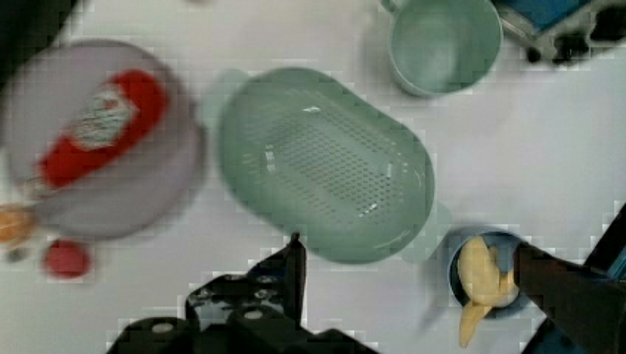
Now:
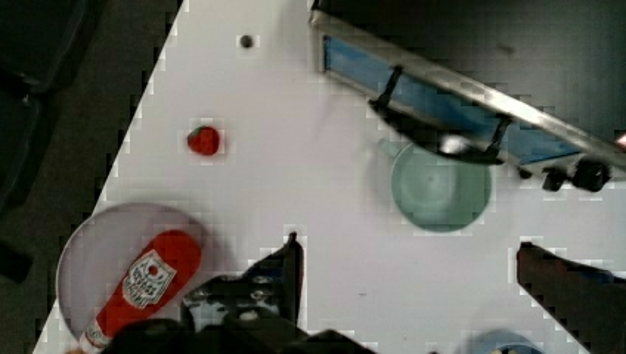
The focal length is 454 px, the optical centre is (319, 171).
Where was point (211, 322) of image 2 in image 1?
on the gripper
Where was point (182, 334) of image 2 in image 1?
on the gripper
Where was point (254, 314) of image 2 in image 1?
on the gripper
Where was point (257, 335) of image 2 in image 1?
on the gripper
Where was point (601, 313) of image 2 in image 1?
on the gripper
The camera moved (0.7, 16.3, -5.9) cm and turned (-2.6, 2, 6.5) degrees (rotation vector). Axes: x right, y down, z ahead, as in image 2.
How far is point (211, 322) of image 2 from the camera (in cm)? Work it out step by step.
In image 1: it moves with the camera, so can't triangulate
Estimated depth ~ 10.5 cm
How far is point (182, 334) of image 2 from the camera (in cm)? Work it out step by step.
In image 1: it moves with the camera, so can't triangulate
Estimated depth ~ 9.5 cm
